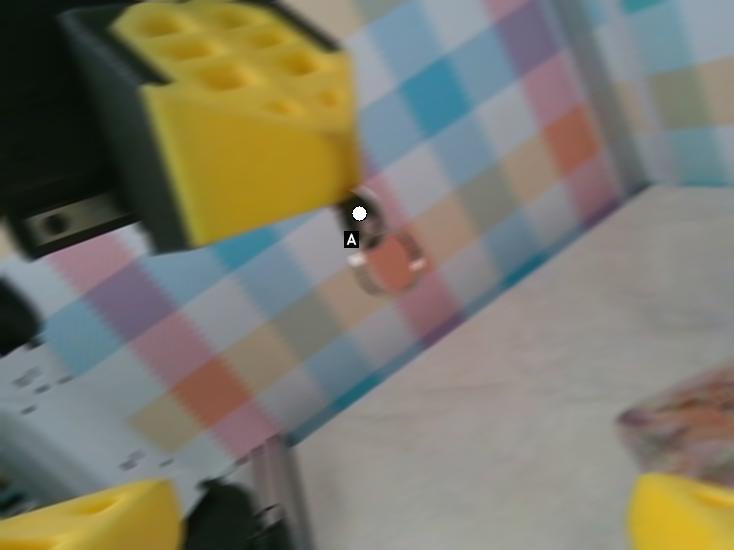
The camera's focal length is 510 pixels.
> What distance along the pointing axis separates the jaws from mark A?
~38 millimeters.
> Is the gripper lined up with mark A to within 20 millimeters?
No.
